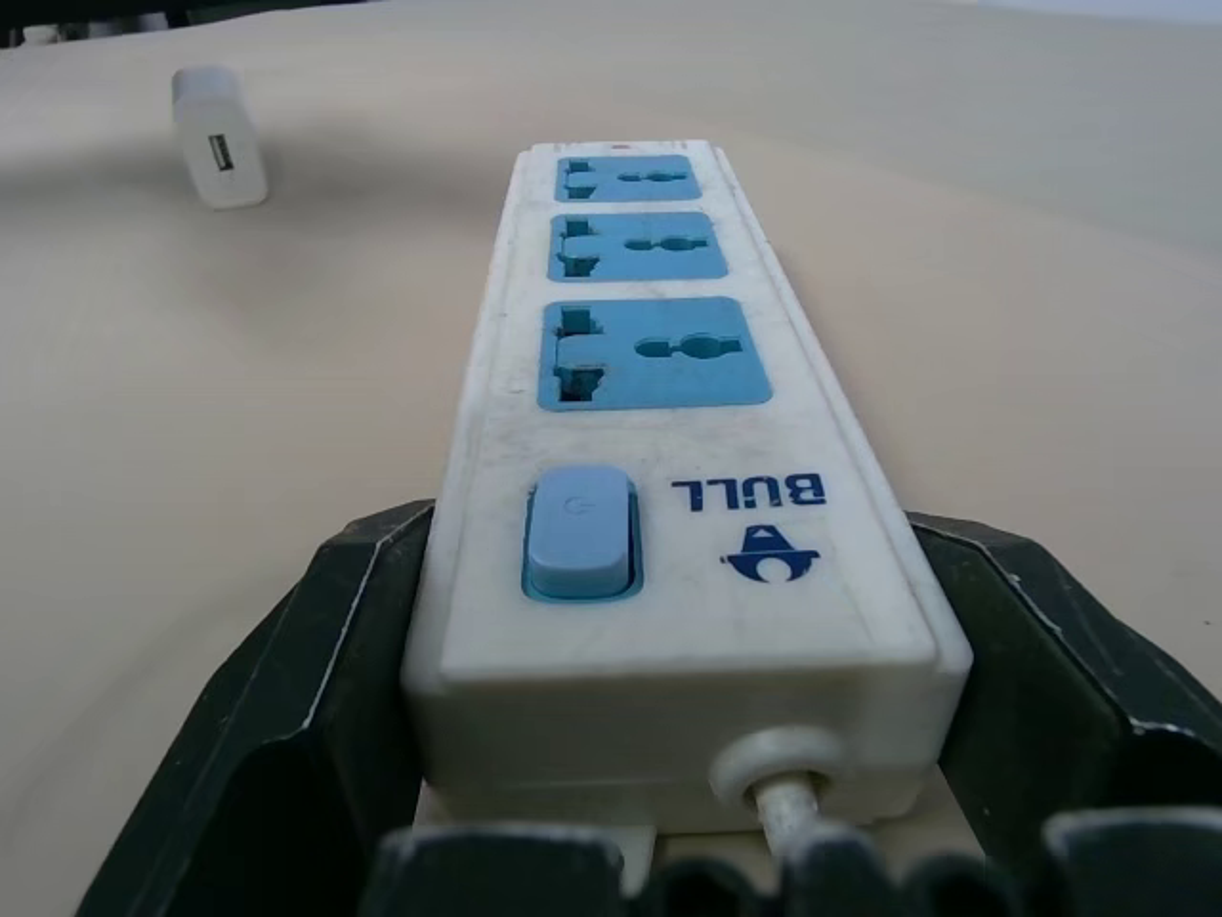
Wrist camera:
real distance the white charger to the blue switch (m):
0.26
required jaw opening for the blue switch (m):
0.01
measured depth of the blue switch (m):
0.08
